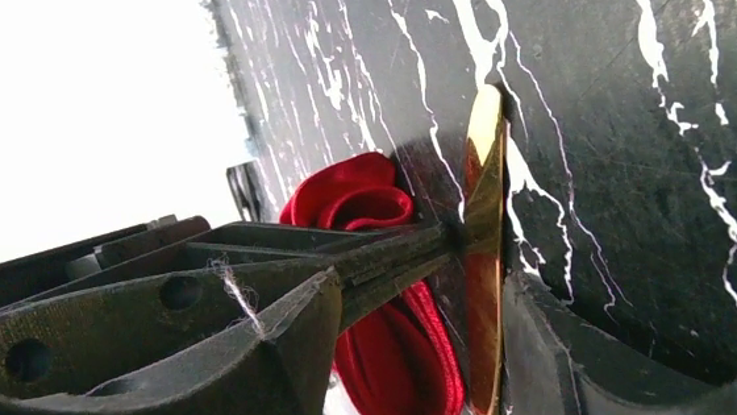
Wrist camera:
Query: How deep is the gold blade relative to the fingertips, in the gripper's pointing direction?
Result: The gold blade is 2.2 centimetres ahead.
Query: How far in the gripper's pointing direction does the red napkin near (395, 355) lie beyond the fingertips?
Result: Approx. 1.9 centimetres.
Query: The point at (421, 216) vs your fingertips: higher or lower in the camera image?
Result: In the camera image, the point at (421, 216) appears higher than the fingertips.
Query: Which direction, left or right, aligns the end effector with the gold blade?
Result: Should be right.
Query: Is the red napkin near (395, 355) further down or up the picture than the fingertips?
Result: The red napkin near (395, 355) is further down in the picture.
